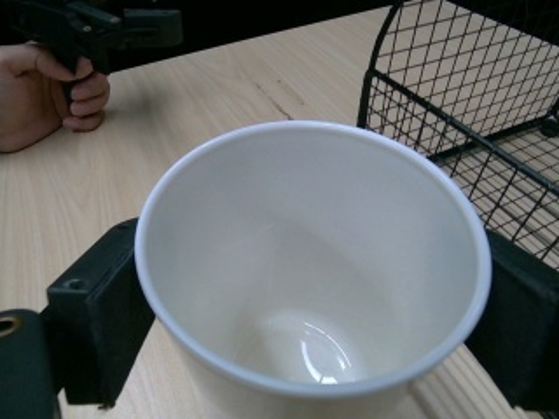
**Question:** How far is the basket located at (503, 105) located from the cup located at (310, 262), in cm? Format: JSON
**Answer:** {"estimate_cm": 34.1}

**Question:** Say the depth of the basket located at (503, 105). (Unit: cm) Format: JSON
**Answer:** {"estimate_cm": 36.7}

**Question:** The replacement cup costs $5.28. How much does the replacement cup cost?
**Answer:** The replacement cup costs $5.28.

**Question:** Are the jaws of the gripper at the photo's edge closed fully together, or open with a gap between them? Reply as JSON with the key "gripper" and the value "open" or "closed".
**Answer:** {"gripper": "open"}

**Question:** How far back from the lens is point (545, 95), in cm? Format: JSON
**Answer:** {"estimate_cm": 37.5}

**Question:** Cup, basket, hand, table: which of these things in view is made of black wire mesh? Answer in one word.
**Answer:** Basket

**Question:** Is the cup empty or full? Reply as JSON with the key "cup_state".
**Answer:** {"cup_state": "empty"}

